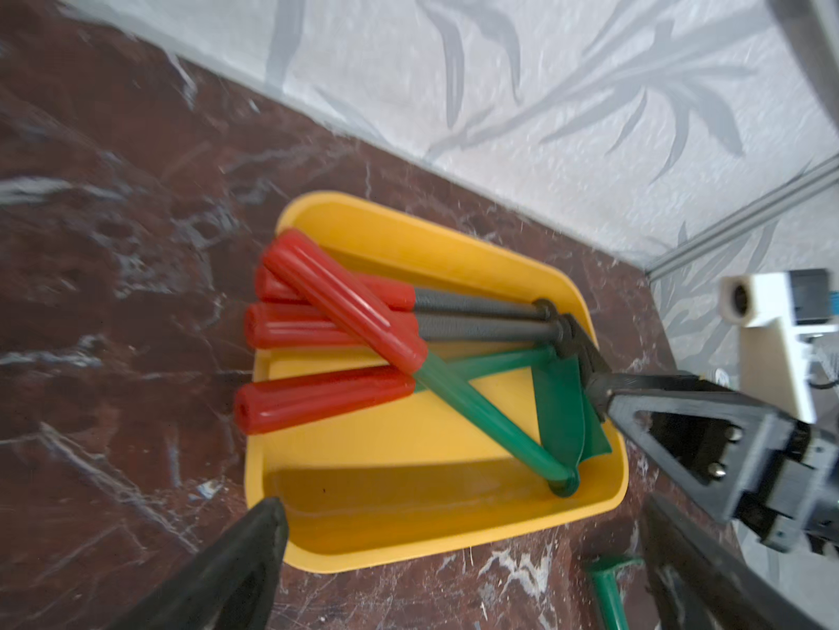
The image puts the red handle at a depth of 8.4 in.
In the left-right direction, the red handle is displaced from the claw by 2.8 in left.
